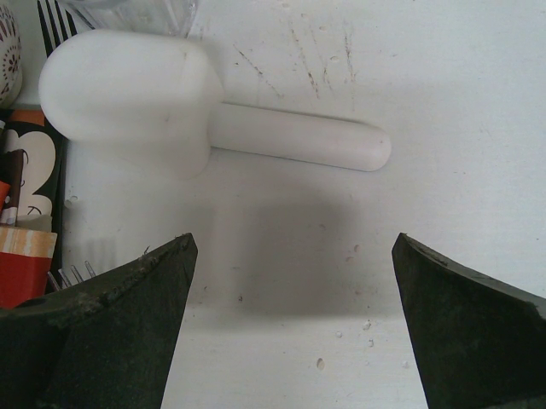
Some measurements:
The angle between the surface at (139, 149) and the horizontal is 82°.
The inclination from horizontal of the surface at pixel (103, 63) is 1°.
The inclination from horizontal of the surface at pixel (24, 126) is 14°.
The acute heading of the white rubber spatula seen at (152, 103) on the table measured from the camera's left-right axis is 12°.
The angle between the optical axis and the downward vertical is 15°.
